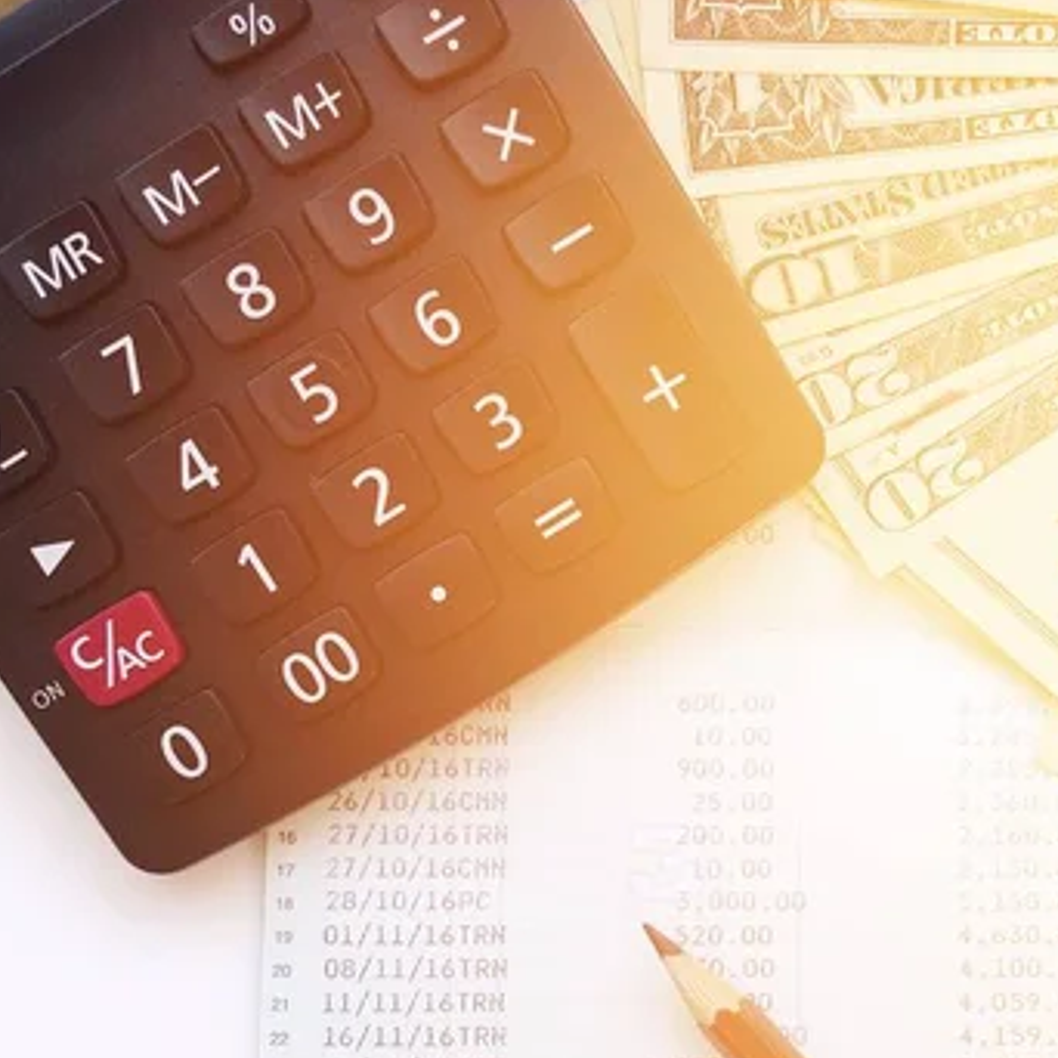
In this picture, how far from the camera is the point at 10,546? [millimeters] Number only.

315

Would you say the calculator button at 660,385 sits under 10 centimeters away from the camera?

no

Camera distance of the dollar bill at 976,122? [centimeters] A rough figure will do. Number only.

33

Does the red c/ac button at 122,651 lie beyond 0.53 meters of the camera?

no

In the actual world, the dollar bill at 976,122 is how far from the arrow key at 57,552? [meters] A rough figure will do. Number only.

0.12

